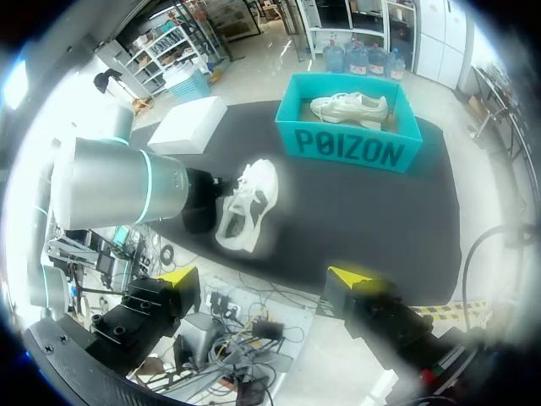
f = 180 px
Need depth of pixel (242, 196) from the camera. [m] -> 0.483 metres.
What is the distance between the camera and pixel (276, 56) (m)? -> 2.371 metres.
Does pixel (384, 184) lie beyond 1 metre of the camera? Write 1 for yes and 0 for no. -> 0
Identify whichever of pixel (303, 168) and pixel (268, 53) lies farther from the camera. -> Pixel (268, 53).
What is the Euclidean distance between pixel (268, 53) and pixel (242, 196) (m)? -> 3.544 metres.
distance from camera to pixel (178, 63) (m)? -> 1.805 metres.
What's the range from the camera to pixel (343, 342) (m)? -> 0.825 metres.
